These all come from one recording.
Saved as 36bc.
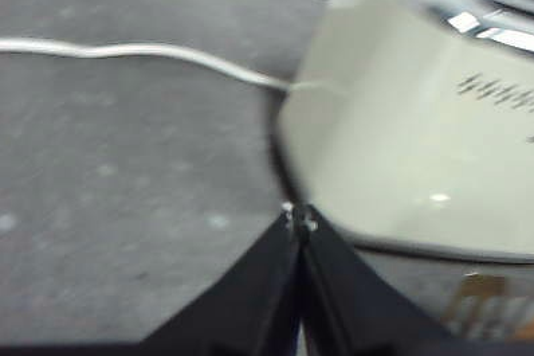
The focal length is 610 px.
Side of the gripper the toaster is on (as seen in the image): right
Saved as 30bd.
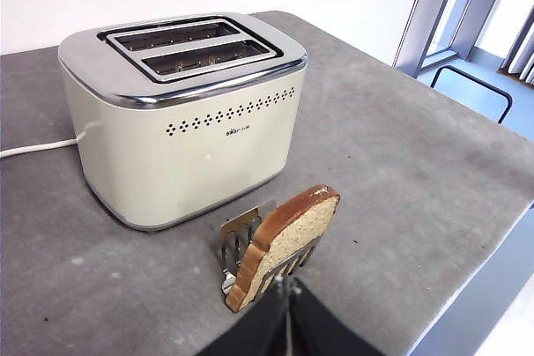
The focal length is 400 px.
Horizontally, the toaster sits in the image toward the left.
